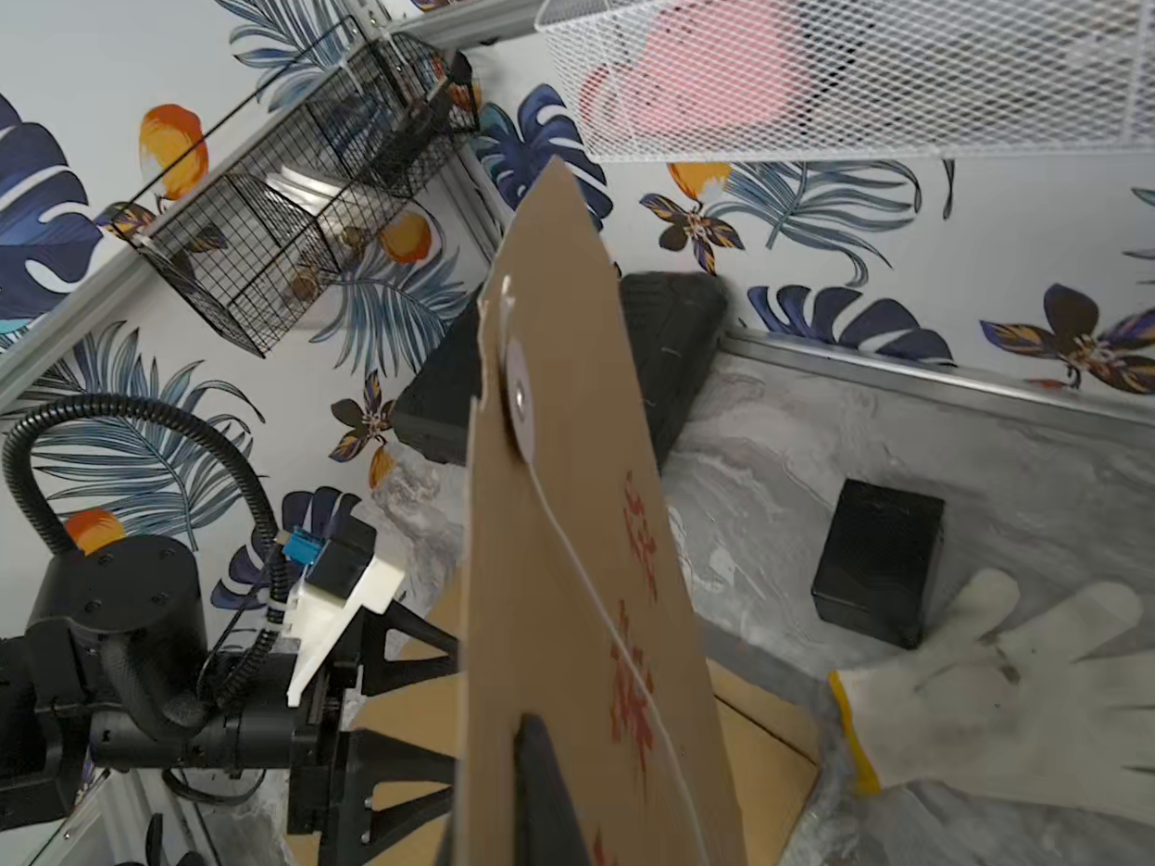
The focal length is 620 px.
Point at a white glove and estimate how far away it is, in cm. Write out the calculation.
Location: (1009, 718)
Edges: (1032, 802), (1061, 601)
Span in pixels = √((1061 − 1032)² + (802 − 601)²) = 203 px
Real span ≈ 12.7 cm
Depth = focal length × real span ÷ span in pixels = 620 × 12.7 ÷ 203 = 38.8 cm
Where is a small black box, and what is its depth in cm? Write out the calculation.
Location: (879, 552)
Edges: (862, 633), (893, 489)
Span in pixels = √((893 − 862)² + (633 − 489)²) = 147 px
Real span ≈ 10.7 cm
Depth = focal length × real span ÷ span in pixels = 620 × 10.7 ÷ 147 = 45.1 cm
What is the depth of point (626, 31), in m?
0.424
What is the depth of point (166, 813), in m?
0.669
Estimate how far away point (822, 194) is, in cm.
56.3
